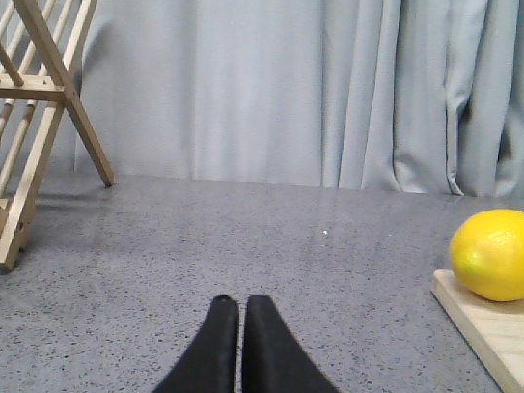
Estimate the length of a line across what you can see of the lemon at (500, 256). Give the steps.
Physical size: about 6.7 cm
Endpoints: (500, 209), (500, 300)
Size in the image = 300 - 209 = 91 px
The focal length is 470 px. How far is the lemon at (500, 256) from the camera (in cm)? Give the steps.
Distance = focal length * physical size / size in the image = 470 * 6.7 / 91 = 34.6 cm
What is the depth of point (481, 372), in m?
0.298
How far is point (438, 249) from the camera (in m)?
0.496
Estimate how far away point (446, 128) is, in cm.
67.3
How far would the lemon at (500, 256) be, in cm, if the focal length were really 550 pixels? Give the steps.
Distance = focal length * physical size / size in the image = 550 * 6.7 / 91 = 40.5 cm
